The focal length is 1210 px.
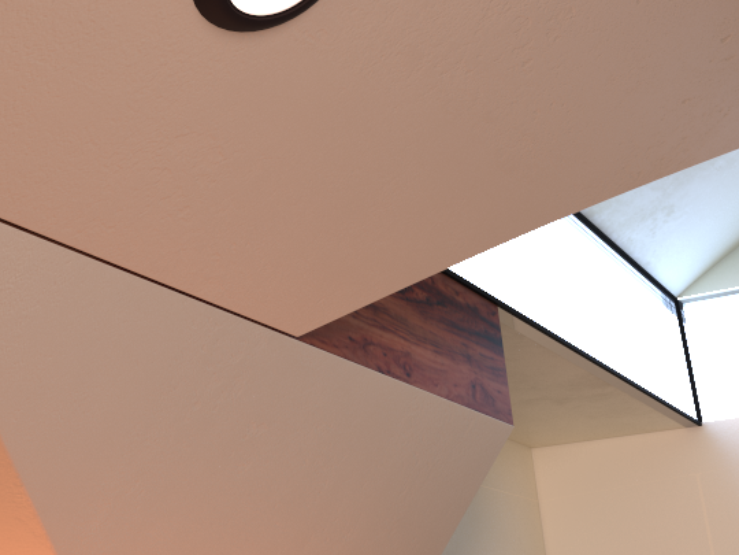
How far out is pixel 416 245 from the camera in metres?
2.42

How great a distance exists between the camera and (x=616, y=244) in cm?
506

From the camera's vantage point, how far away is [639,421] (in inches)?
216

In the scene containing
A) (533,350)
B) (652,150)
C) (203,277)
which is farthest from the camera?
(533,350)

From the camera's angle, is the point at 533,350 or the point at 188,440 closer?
the point at 188,440

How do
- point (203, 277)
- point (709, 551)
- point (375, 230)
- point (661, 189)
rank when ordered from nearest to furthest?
point (203, 277) → point (375, 230) → point (661, 189) → point (709, 551)

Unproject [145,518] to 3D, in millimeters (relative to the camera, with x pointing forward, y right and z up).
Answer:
(2308, -430, -464)

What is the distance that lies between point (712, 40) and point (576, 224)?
238cm

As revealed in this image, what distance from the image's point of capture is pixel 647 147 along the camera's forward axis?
2.59 meters

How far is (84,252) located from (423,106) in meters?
0.63

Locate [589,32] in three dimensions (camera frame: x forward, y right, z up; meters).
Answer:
(2.15, 0.38, 0.43)

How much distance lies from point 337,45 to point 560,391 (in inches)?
124

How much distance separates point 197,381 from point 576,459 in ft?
12.8

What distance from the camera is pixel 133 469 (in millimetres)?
2211

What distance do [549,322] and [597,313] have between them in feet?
2.09

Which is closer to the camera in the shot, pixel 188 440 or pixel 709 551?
pixel 188 440

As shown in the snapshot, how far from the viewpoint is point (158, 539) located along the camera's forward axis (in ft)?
7.77

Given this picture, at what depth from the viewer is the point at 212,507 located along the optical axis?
2.47m

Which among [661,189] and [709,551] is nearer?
[661,189]

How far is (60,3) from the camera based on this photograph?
150cm

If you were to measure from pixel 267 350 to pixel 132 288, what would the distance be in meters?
0.45

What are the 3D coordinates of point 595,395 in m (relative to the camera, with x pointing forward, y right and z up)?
(4.90, 0.89, -0.46)

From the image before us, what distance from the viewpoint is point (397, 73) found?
1.97 m
